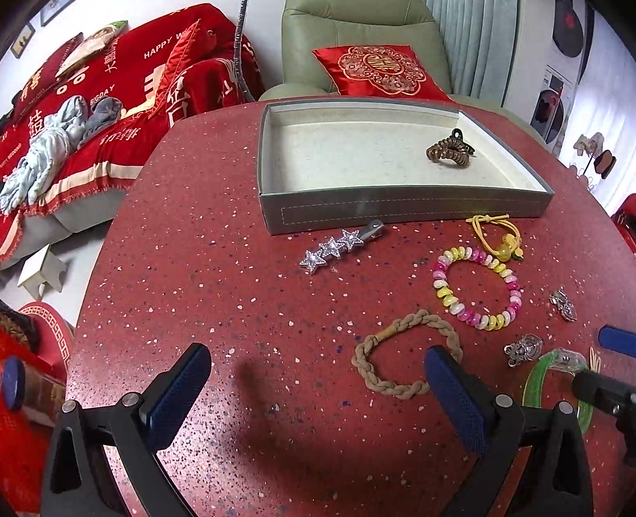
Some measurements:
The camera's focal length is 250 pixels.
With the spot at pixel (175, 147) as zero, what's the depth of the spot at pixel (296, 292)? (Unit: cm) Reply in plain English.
-15.1 centimetres, approximately.

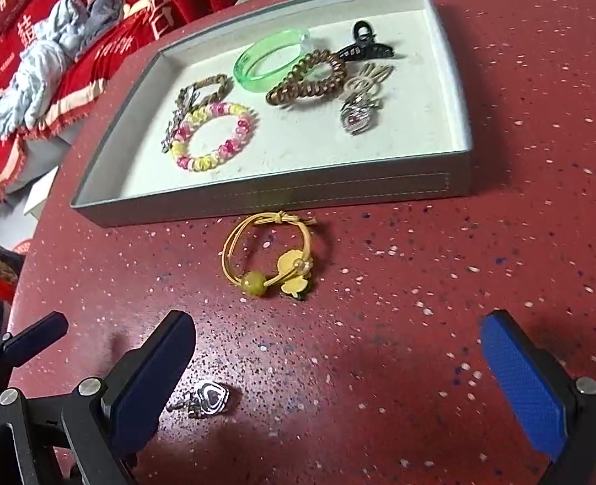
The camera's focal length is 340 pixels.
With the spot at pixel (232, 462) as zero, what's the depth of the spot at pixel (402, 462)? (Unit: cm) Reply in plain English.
-2.6 centimetres, approximately.

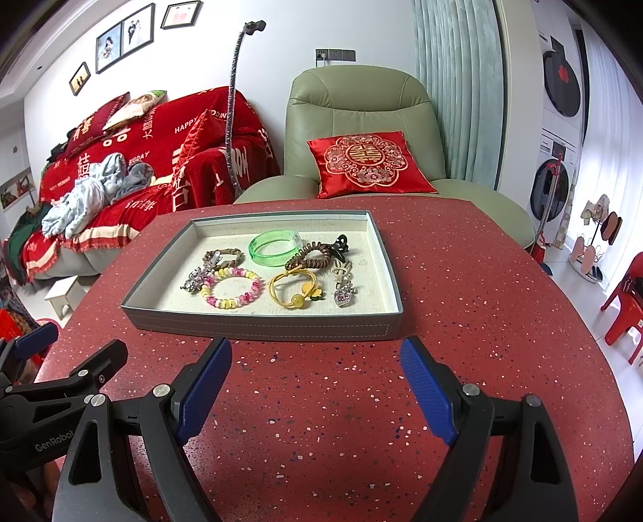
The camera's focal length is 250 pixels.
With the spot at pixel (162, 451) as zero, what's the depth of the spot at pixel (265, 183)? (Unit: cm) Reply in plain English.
75.1 centimetres, approximately.

